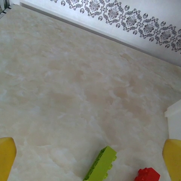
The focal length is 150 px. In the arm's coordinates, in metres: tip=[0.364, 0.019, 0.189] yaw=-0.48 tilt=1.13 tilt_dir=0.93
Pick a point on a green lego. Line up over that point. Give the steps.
Green lego: pixel (100, 166)
Going straight down, the gripper lands at: (51, 178)
Gap right in the image ≈ 0.067 m
Gap up in the image ≈ 0.017 m
Image right, in the arm's axes = (cos(yaw), sin(yaw)) = (cos(-0.48), sin(-0.48)) = (0.887, -0.462)
Image up, in the arm's axes = (-sin(yaw), cos(yaw)) = (0.462, 0.887)
Move = gap right * image right + gap up * image up = 0.067 * (0.887, -0.462) + 0.017 * (0.462, 0.887) = (0.067, -0.016) m
Target = tip + move = (0.364, 0.019) + (0.067, -0.016) = (0.431, 0.003) m
Distance to move = sqrt(0.067^2 + (-0.016)^2) = 0.069 m
Lined up before the move (within 0.02 m)? 0.069 >= 0.02, so no
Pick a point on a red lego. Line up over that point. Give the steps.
Red lego: pixel (147, 175)
Going straight down, the gripper lands at: (51, 178)
Gap right in the image ≈ 0.150 m
Gap up in the image ≈ 0.007 m
Image right, in the arm's axes = (cos(yaw), sin(yaw)) = (cos(-0.48), sin(-0.48)) = (0.887, -0.462)
Image up, in the arm's axes = (-sin(yaw), cos(yaw)) = (0.462, 0.887)
Move = gap right * image right + gap up * image up = 0.150 * (0.887, -0.462) + 0.007 * (0.462, 0.887) = (0.136, -0.063) m
Target = tip + move = (0.364, 0.019) + (0.136, -0.063) = (0.500, -0.044) m
Distance to move = sqrt(0.136^2 + (-0.063)^2) = 0.150 m
Lined up before the move (within 0.02 m)? 0.150 >= 0.02, so no
